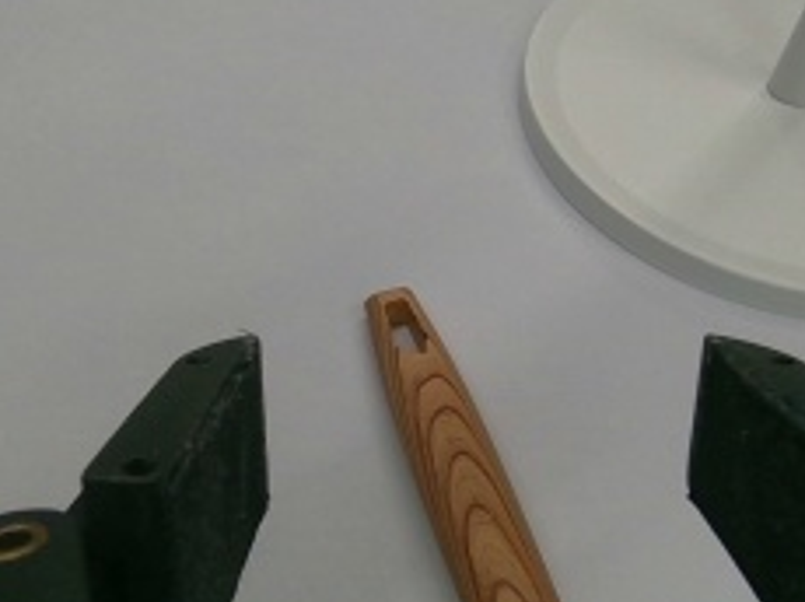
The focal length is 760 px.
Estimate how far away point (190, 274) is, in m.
0.25
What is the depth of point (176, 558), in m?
0.07
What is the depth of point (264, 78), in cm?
30.8
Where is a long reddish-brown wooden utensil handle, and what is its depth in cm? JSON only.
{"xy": [505, 586], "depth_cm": 17.2}
